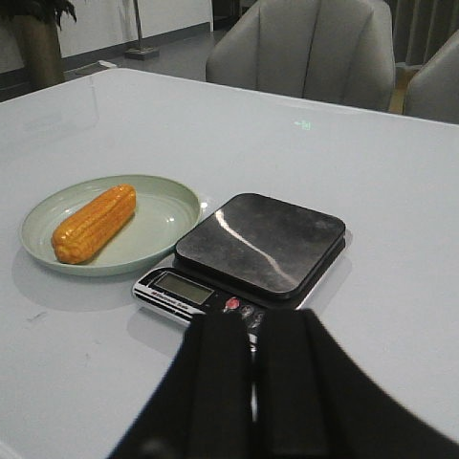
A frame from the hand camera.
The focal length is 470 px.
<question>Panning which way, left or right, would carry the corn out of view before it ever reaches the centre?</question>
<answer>right</answer>
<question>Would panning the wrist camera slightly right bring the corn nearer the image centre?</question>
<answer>no</answer>
